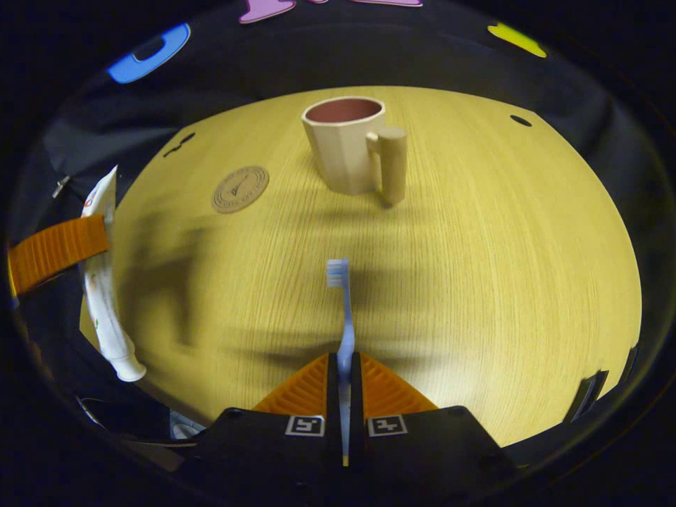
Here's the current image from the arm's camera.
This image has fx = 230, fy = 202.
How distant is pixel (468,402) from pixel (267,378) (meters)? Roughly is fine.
0.17 m

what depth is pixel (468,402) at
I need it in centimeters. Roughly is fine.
12 cm

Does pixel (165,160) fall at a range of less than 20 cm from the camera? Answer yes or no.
No

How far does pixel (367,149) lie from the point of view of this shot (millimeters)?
174 mm

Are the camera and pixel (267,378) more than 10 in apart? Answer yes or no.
No

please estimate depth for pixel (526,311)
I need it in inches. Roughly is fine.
6 in

